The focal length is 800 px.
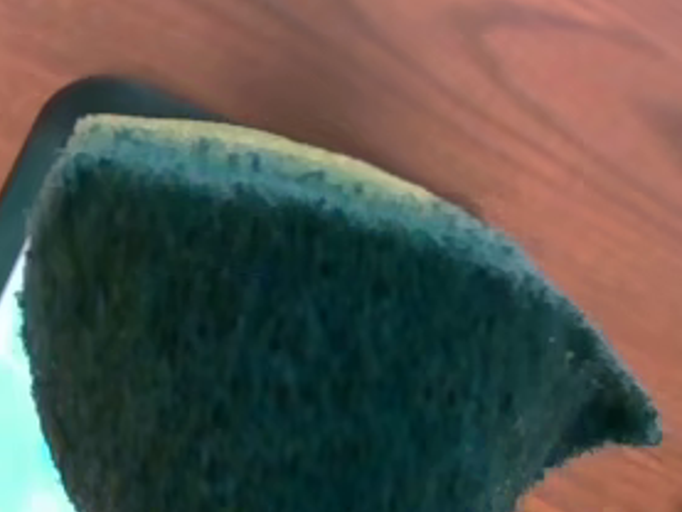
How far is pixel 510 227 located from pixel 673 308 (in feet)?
0.273

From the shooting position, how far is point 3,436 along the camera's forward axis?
0.845ft

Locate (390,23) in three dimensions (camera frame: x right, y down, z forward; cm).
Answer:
(2.0, -10.2, 36.4)

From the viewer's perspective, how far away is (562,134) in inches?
14.74

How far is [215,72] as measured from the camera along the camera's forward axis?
331 mm

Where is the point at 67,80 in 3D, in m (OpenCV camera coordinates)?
(-0.107, -0.068, 0.310)

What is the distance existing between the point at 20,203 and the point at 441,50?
0.639 feet

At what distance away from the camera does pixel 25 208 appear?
28.1cm

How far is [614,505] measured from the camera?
32.7 centimetres

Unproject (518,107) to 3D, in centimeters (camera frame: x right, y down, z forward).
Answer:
(7.8, -6.6, 37.1)

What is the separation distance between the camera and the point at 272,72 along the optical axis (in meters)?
0.339

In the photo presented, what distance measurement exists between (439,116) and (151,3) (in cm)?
13.0

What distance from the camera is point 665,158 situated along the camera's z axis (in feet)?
1.273

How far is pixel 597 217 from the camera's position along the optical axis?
36.7cm

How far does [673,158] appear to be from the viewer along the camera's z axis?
0.390 m
